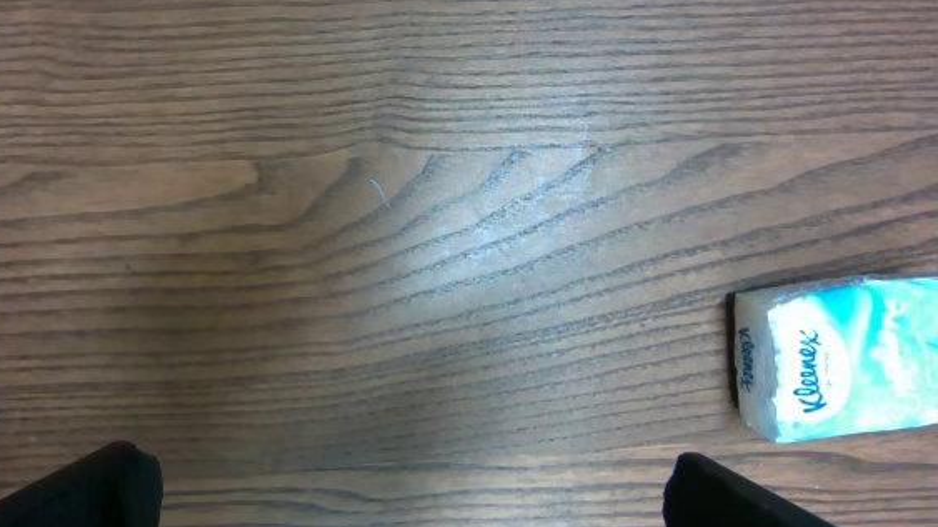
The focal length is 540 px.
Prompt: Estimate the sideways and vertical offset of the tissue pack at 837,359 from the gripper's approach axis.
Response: 14.9 cm right, 3.2 cm down

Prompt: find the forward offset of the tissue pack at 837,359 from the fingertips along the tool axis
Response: 8.4 cm

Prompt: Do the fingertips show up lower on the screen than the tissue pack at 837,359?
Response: yes

